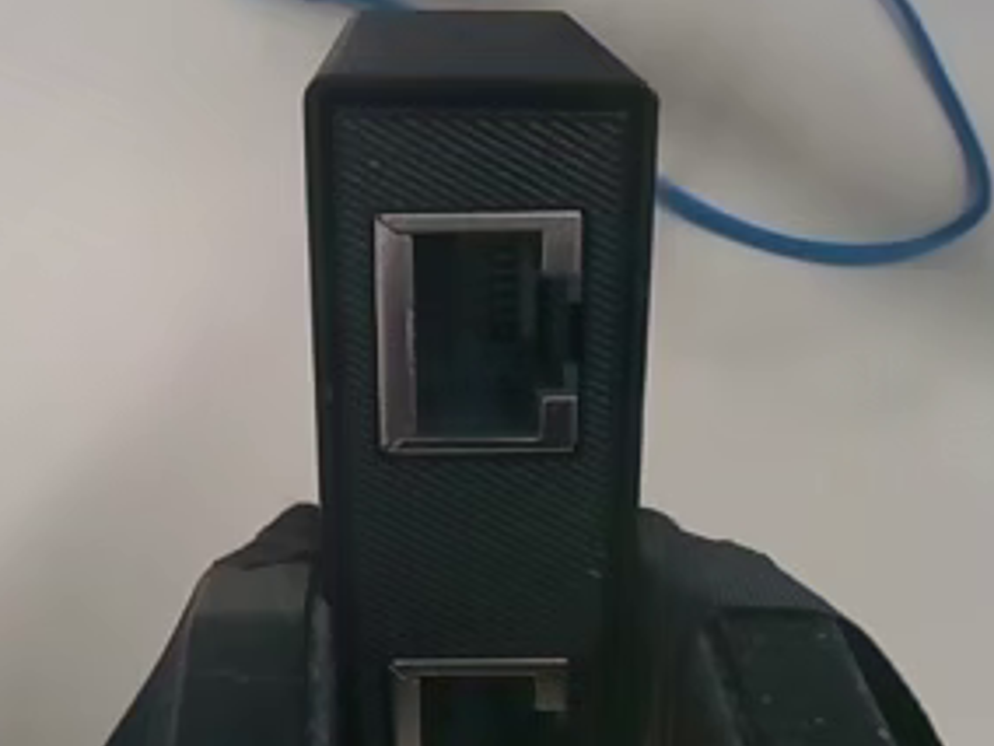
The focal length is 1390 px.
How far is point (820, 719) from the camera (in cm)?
6.8
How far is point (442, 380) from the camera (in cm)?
8.2
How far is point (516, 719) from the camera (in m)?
0.086
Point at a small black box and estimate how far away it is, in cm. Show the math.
Location: (481, 148)
Edge pixels: (320, 469), (638, 469)
Apparent size = 638 - 320 = 318 px
True size ≈ 1.9 cm
Distance = focal length × true size / apparent size = 1390 × 1.9 / 318 = 8.3 cm
